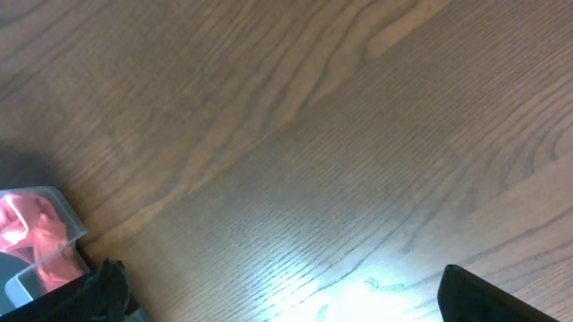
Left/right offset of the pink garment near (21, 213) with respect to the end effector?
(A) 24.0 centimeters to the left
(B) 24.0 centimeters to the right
(A) 24.0 centimeters to the left
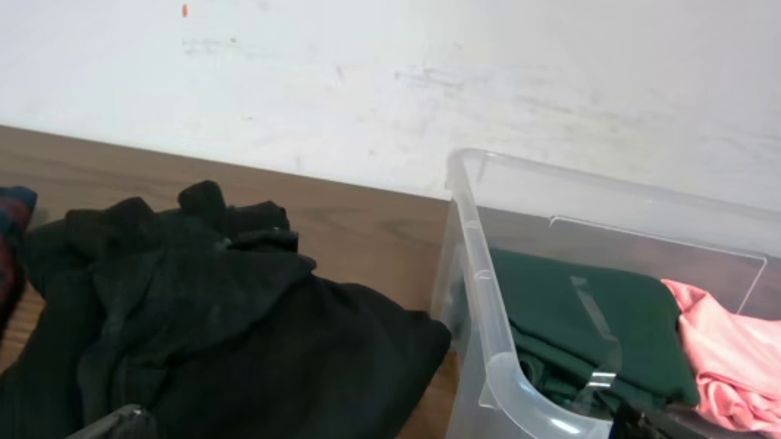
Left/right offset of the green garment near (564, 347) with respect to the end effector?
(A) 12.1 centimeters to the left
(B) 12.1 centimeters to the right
(B) 12.1 centimeters to the right
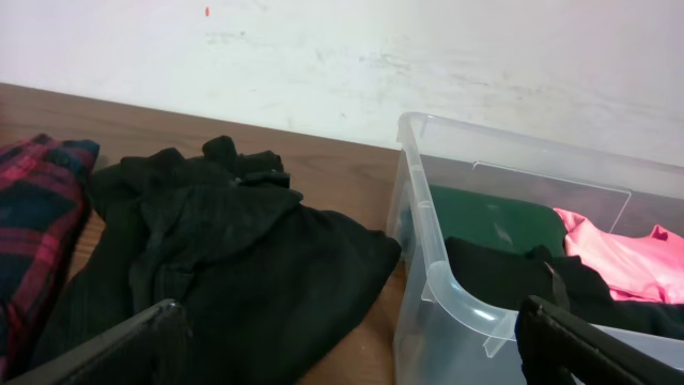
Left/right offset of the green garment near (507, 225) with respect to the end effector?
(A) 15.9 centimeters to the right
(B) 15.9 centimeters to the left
(A) 15.9 centimeters to the right
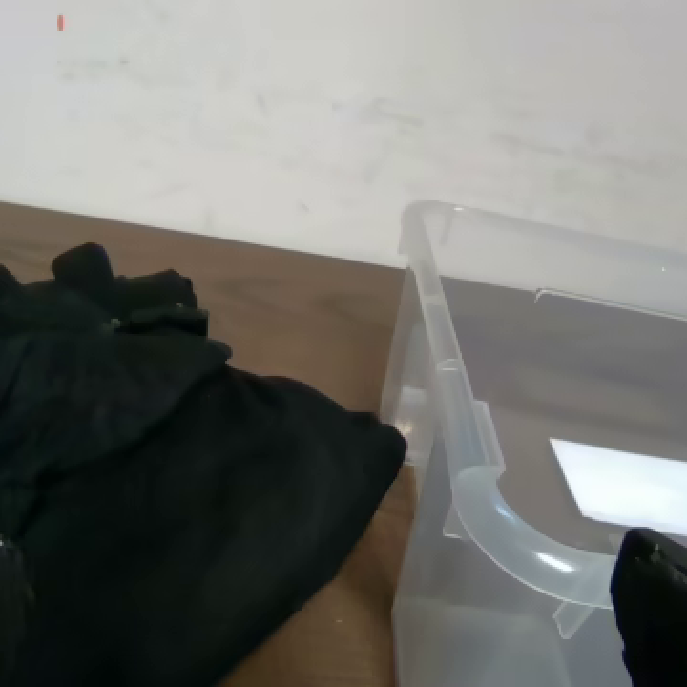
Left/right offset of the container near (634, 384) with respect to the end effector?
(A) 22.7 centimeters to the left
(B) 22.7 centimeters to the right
(B) 22.7 centimeters to the right
